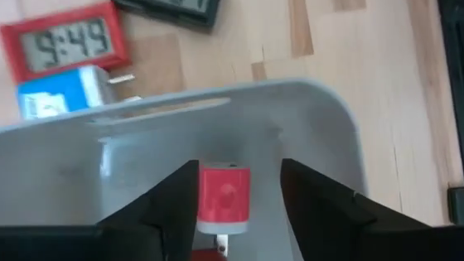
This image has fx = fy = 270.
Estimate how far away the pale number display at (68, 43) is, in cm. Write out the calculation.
Real size ≈ 4.6 cm
Endpoints: (25, 54), (107, 34)
Apparent size = sqrt((107 - 25)^2 + (54 - 34)^2) = 84 px
Distance from the camera = focal length * real size / apparent size = 270 * 4.6 / 84 = 14.8 cm
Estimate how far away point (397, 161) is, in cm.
18.9
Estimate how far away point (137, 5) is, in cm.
15.7
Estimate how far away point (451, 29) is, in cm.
19.2
